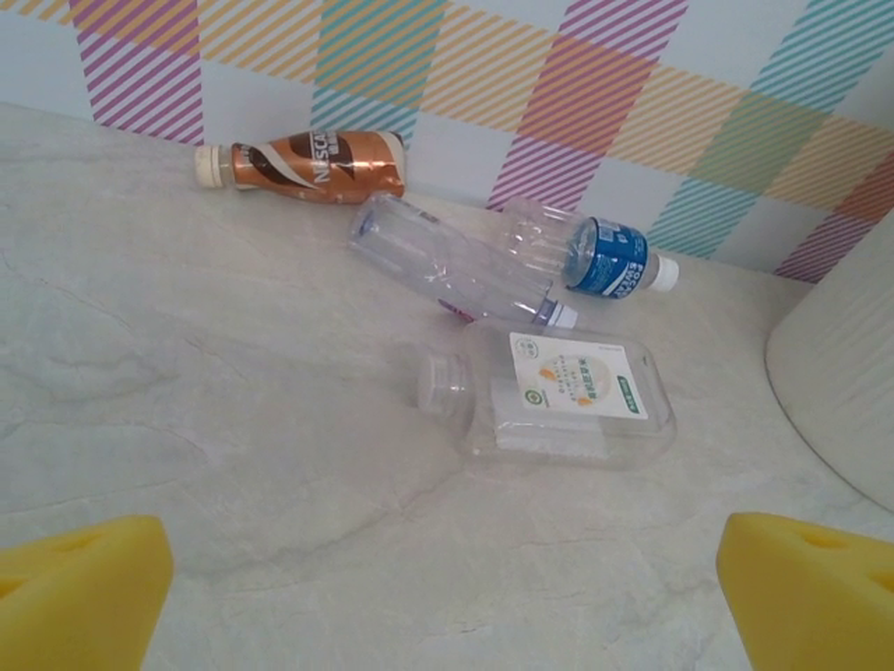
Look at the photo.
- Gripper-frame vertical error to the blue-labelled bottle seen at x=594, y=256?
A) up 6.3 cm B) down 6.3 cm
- B
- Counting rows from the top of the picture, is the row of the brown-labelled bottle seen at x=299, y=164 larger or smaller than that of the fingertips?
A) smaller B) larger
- A
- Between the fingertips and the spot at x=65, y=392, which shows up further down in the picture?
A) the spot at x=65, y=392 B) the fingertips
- B
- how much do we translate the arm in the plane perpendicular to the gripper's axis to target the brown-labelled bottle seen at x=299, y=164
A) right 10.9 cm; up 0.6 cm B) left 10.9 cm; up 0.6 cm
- B
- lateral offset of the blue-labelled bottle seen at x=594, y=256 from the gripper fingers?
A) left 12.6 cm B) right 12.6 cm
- B
